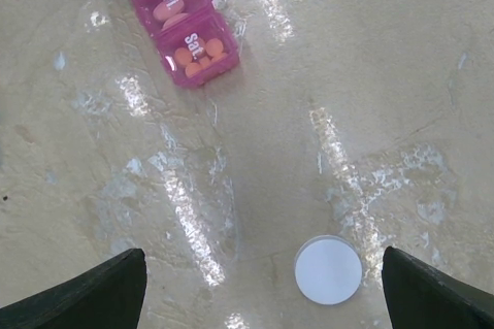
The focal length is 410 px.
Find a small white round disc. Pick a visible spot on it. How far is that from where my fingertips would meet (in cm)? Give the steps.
Where the fingertips would meet: pixel (263, 257), depth ≈ 14.9 cm
Small white round disc: pixel (328, 264), depth ≈ 23.3 cm
Forward = object depth − fingertip depth = 23.3 − 14.9 = 8.4 cm
Right of the fingertips ≈ 3.7 cm
Down from the fingertips ≈ 1.4 cm
Distance = √(forward² + right² + down²) = √(8.4² + 3.7² + 1.4²) = 9.3 cm
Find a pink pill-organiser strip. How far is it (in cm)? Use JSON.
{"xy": [172, 0], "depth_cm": 21.6}
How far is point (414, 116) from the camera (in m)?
0.234
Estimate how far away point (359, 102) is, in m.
0.235
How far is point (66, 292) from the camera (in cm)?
10.0
